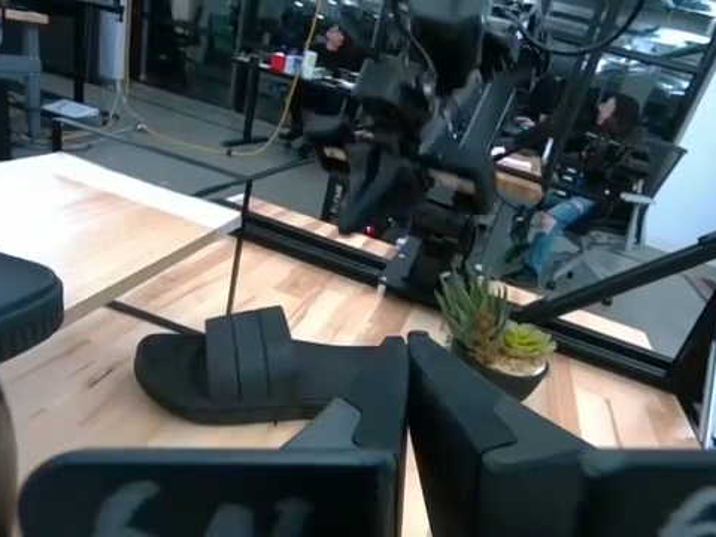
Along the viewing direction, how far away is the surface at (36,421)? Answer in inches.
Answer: 14.6 inches.
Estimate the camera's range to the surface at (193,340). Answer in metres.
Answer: 0.461 metres.
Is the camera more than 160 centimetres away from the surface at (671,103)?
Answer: Yes.
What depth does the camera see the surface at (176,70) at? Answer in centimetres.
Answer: 515.3 centimetres.
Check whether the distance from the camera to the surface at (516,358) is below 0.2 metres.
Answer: No.
